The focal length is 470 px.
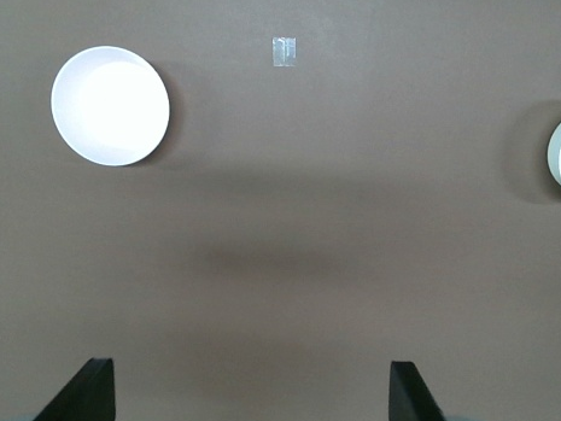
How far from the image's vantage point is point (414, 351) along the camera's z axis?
59.0 cm

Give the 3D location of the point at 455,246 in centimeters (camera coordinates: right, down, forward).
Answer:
(20.8, 4.3, 55.4)

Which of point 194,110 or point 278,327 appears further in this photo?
point 278,327

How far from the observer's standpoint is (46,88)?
1.671ft

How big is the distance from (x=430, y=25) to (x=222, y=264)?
0.355 metres

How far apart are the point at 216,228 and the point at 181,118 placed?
132 mm

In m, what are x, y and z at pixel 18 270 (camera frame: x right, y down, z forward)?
(-0.316, 0.073, 0.567)

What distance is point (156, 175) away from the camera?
0.535 metres

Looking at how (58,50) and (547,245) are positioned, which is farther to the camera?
(547,245)

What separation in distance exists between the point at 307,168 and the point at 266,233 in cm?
9.1

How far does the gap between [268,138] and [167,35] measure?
154 millimetres

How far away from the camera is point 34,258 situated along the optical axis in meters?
0.562

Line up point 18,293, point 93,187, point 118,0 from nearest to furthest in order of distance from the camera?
point 118,0 < point 93,187 < point 18,293

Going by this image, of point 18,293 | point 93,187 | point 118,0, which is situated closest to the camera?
point 118,0

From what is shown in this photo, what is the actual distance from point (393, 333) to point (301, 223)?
183 millimetres

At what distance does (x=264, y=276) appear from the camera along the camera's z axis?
56.6 centimetres

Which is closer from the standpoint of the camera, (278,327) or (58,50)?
(58,50)

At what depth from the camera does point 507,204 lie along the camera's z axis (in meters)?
0.540

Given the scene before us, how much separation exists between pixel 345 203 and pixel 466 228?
0.147 meters

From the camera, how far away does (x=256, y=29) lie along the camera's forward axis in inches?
19.32

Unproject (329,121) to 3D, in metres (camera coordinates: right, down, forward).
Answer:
(0.055, -0.099, 0.516)

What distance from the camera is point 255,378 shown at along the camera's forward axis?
0.601 metres

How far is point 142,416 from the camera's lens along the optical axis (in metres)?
0.618
